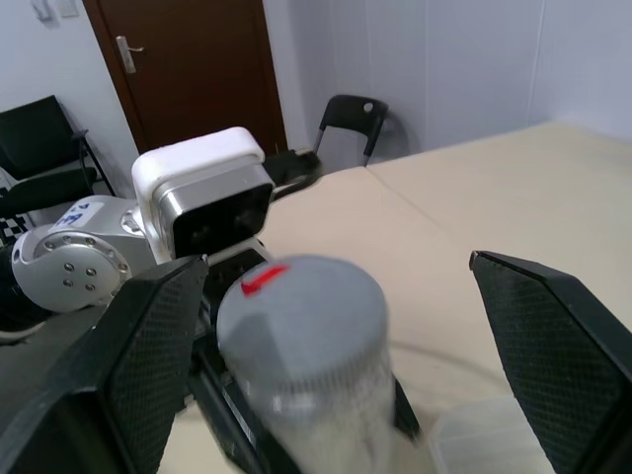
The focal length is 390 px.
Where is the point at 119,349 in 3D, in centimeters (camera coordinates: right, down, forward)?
(-2.9, 1.8, 5.8)

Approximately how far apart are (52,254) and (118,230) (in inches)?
1.50

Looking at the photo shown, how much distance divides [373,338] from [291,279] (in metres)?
0.030

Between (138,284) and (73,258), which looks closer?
(138,284)

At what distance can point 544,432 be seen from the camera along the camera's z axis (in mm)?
73

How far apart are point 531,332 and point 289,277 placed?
62mm

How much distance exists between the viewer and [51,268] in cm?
21.3

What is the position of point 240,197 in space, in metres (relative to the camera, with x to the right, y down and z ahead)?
(-0.024, -0.013, 0.138)

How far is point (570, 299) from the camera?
0.224ft

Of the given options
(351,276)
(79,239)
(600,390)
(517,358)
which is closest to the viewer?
(600,390)

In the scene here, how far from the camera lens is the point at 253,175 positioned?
14.0 centimetres

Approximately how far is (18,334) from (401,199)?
0.464 metres

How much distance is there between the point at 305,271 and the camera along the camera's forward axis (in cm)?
11.4

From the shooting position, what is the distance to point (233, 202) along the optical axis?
139mm

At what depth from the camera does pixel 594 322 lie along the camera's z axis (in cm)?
6.4

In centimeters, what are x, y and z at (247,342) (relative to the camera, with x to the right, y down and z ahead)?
(-1.6, 2.9, 10.2)

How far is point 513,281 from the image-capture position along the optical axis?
0.083m

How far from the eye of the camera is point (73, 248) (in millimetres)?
209

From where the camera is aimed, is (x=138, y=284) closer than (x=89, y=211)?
Yes

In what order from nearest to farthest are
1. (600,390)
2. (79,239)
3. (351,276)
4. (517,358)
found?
1. (600,390)
2. (517,358)
3. (351,276)
4. (79,239)

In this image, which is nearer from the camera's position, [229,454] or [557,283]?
[557,283]

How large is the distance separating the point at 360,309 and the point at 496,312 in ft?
0.107
